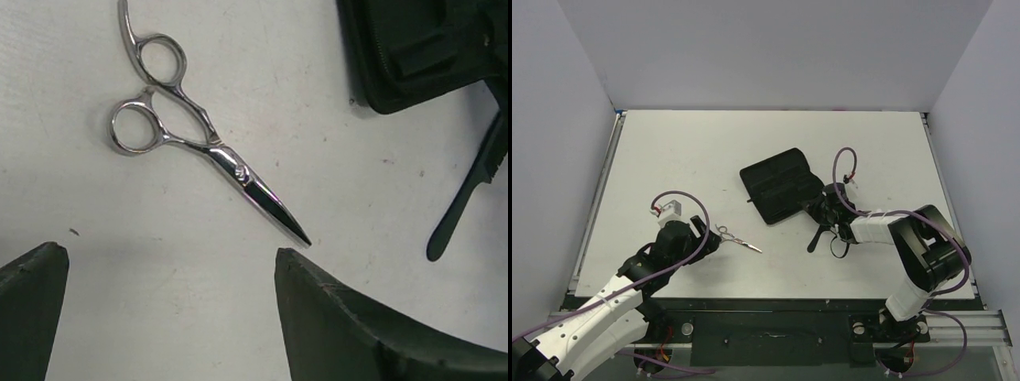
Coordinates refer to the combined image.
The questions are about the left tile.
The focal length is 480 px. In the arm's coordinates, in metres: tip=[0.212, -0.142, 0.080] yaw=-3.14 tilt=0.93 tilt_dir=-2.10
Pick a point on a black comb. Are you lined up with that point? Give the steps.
Black comb: at (467, 195)
Spot straight below the gripper: (83, 223)
Offset right in the picture ≈ 0.317 m
Offset up in the picture ≈ -0.005 m (measured in the arm's xy plane; from this camera angle, the point appears above the landing spot)
Picture right, in the arm's axes = (cos(yaw), sin(yaw)) = (cos(-3.14), sin(-3.14)) = (-1.000, -0.002)
Picture up, in the arm's axes = (-sin(yaw), cos(yaw)) = (0.002, -1.000)
Move = offset right * picture right + offset up * picture up = 0.317 * (-1.000, -0.002) + (-0.005) * (0.002, -1.000) = (-0.317, 0.004) m
New position = tip + move = (0.212, -0.142) + (-0.317, 0.004) = (-0.105, -0.138) m
Length of the move = sqrt((-0.317)^2 + 0.004^2) = 0.317 m
Lined up (within 0.02 m)? 0.317 >= 0.02, so no
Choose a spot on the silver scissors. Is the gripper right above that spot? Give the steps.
Silver scissors: at (209, 144)
Spot straight below the gripper: (83, 223)
Offset right in the picture ≈ 0.065 m
Offset up in the picture ≈ 0.034 m
Picture right, in the arm's axes = (cos(yaw), sin(yaw)) = (cos(-3.14), sin(-3.14)) = (-1.000, -0.002)
Picture up, in the arm's axes = (-sin(yaw), cos(yaw)) = (0.002, -1.000)
Move = offset right * picture right + offset up * picture up = 0.065 * (-1.000, -0.002) + 0.034 * (0.002, -1.000) = (-0.065, -0.034) m
New position = tip + move = (0.212, -0.142) + (-0.065, -0.034) = (0.147, -0.176) m
Length of the move = sqrt((-0.065)^2 + (-0.034)^2) = 0.073 m
Lined up (within 0.02 m)? 0.073 >= 0.02, so no
